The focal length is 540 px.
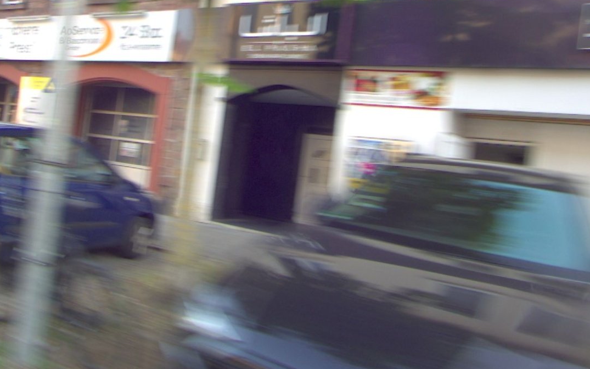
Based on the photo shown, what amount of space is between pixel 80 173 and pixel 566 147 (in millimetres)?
6930

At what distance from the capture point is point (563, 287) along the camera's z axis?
2.70 m

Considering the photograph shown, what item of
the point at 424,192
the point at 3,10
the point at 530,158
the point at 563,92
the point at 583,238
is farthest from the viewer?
the point at 3,10

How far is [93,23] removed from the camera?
11.3 metres

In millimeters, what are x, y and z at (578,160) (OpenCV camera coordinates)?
(4091, -348, 8386)

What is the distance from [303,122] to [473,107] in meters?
4.41

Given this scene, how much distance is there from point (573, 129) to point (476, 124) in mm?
1322

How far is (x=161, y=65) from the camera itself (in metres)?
10.8

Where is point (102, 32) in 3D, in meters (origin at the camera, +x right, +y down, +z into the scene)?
(-4.21, -3.20, 11.37)

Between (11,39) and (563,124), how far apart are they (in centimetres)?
1207

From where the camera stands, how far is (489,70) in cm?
817

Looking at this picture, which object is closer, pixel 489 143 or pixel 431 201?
pixel 431 201

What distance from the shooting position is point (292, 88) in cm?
951

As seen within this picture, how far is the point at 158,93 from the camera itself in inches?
427

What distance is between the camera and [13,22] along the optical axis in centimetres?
1256

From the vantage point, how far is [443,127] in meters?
8.42

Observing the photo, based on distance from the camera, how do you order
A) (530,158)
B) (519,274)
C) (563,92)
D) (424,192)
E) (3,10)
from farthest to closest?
(3,10)
(530,158)
(563,92)
(424,192)
(519,274)

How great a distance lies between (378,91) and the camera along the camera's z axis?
8.86 metres

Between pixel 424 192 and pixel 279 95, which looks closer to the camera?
pixel 424 192

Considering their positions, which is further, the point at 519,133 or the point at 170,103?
the point at 170,103

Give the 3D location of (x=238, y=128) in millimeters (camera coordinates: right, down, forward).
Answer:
(-1130, -1063, 10571)

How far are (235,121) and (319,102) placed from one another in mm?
1753

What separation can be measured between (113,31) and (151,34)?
1084 millimetres
